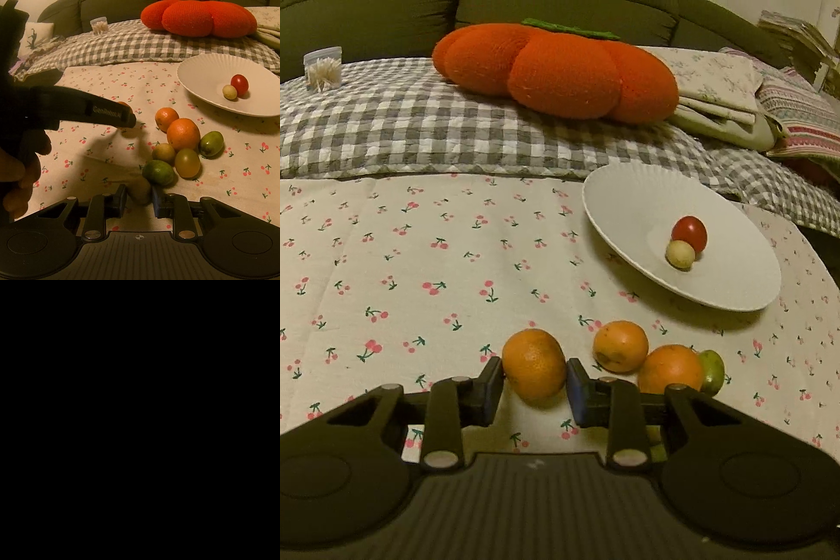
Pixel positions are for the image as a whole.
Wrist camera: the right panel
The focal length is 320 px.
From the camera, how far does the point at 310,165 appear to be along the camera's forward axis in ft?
0.869

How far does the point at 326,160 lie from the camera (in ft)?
0.885

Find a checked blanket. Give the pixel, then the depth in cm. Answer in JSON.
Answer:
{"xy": [410, 125], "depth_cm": 29.9}

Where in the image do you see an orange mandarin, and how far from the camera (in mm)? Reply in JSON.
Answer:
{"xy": [534, 367], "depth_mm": 143}

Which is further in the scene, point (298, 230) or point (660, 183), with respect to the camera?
point (660, 183)

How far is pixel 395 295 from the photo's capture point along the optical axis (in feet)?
0.679

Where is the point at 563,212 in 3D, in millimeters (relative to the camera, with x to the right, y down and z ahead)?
(4, -66, 307)

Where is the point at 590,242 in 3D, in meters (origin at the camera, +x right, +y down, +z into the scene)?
(0.028, -0.034, 0.286)

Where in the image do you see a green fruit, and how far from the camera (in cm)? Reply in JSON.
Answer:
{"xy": [712, 371], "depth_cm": 19.3}

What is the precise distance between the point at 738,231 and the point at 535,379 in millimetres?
294

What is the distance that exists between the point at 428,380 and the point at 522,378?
0.067m

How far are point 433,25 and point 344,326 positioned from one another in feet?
2.596

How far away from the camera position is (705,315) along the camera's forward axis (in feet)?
0.834

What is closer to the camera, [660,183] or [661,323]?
[661,323]

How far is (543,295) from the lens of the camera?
0.233 metres

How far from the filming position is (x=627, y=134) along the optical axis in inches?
15.36

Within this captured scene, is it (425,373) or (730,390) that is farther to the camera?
(730,390)

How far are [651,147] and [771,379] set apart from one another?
315 millimetres

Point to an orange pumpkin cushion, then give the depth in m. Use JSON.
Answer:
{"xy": [561, 69], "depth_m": 0.291}

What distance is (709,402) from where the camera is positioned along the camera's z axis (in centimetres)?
8.5

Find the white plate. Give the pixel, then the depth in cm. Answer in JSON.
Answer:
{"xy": [625, 207], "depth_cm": 31.2}

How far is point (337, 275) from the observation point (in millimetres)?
206
